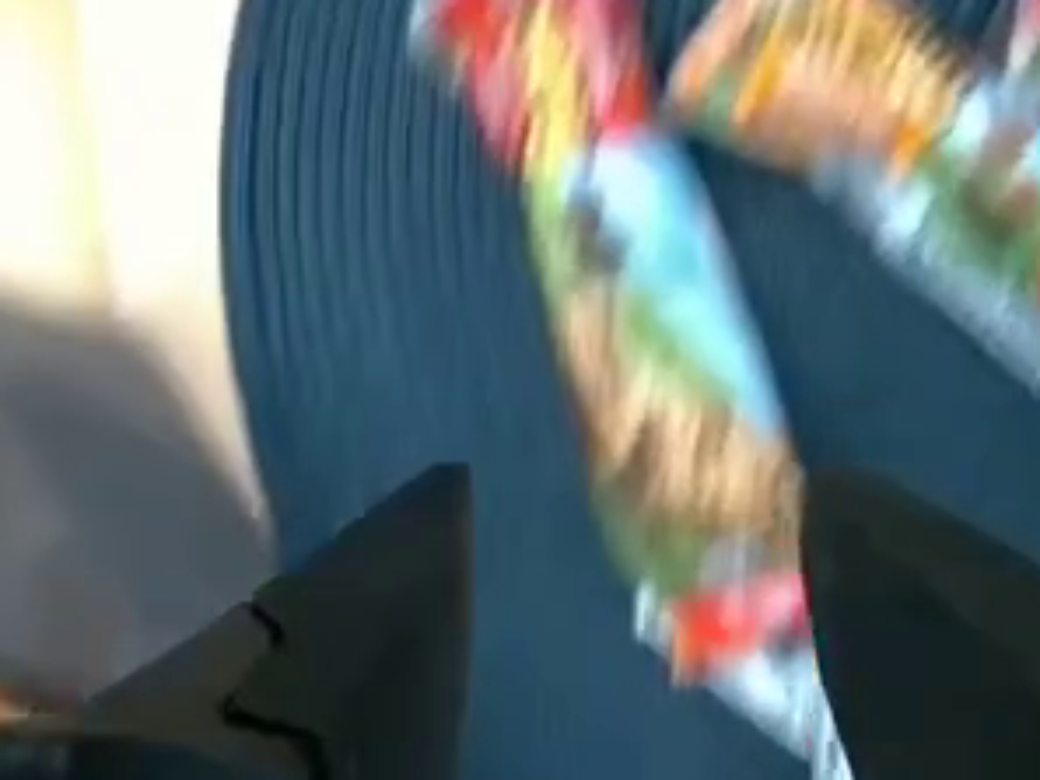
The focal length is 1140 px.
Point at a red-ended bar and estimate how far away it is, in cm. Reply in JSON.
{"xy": [621, 344], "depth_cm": 18.1}
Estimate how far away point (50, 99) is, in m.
0.258
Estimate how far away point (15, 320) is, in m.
0.255
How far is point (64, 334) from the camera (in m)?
0.250
